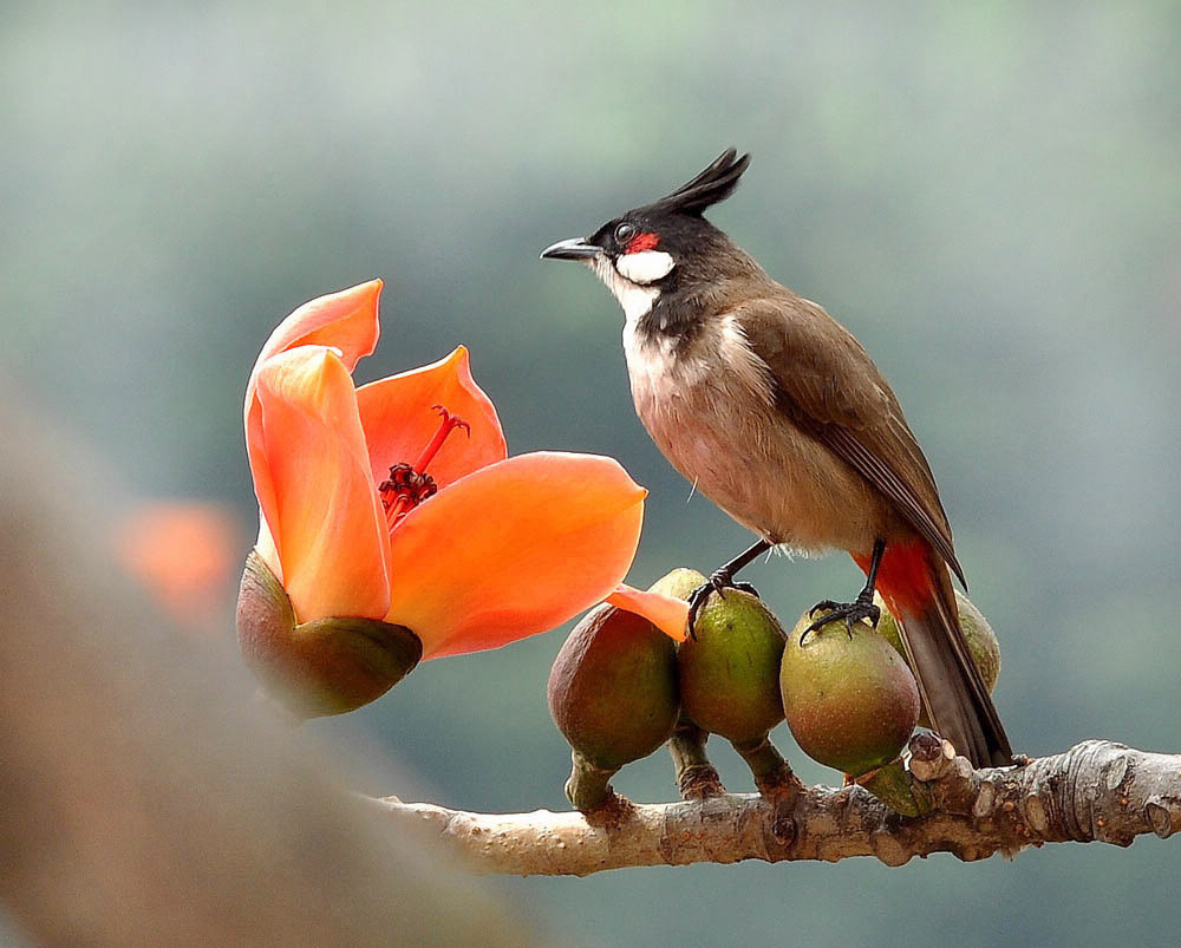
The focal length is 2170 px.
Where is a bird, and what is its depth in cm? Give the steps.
Pixel: (787, 431)
Endpoints: (631, 214), (1009, 762)
Size in pixels = sqrt((1009 - 631)^2 + (762 - 214)^2) = 666 px
Real size: about 17.5 cm
Depth = focal length * real size / size in pixels = 2170 * 17.5 / 666 = 57.0 cm
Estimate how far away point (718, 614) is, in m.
0.397
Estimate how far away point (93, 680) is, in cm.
22.5
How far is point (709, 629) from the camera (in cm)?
39.4
